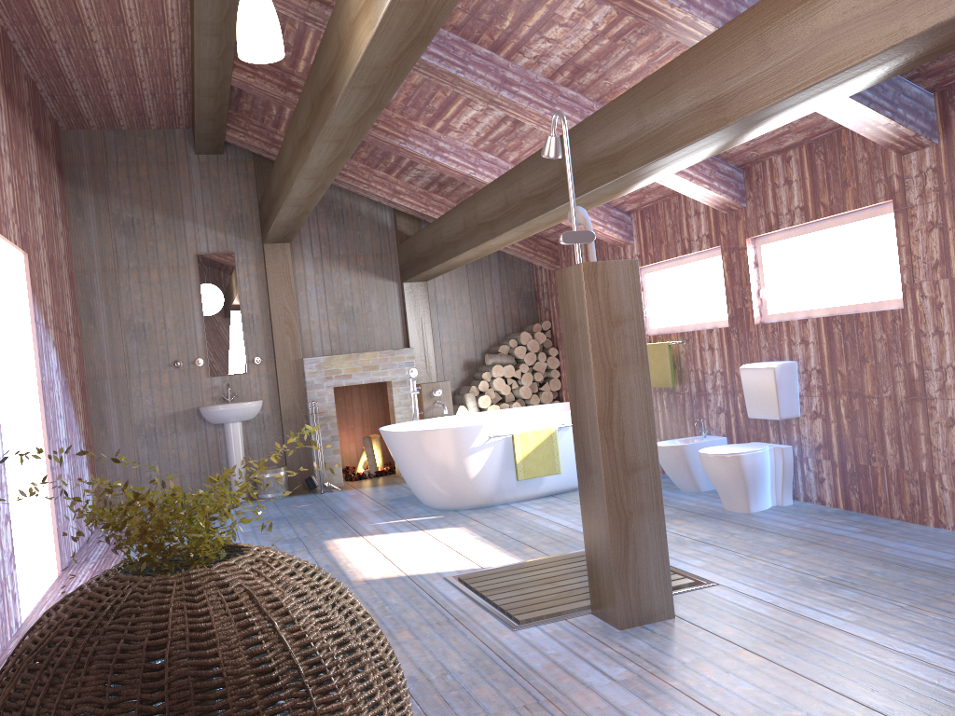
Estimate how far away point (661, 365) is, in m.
6.636
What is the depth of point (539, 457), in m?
6.136
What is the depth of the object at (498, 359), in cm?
860.3
